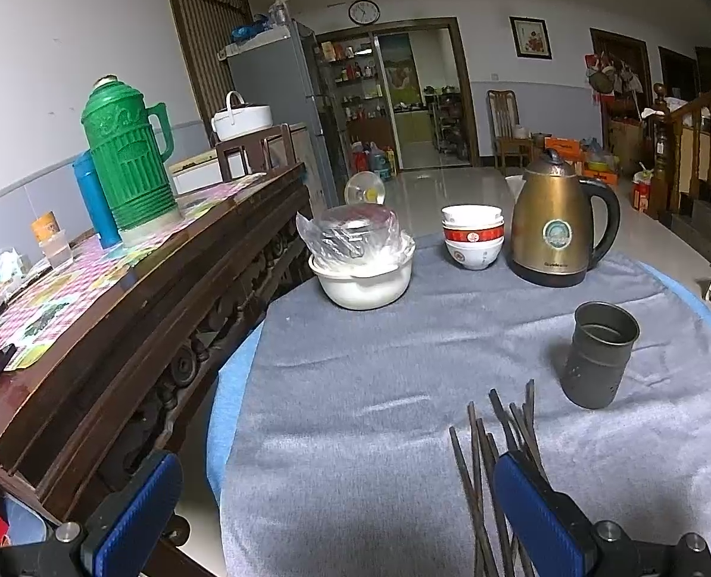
- nearer the camera, point (320,103) or point (548,229): point (548,229)
- nearer the camera, the green thermos at (128,161) or point (154,505): point (154,505)
- nearer the camera, the dark wooden sideboard at (99,322) or point (393,382): the dark wooden sideboard at (99,322)
- nearer the camera, point (348,284) or point (327,97): point (348,284)
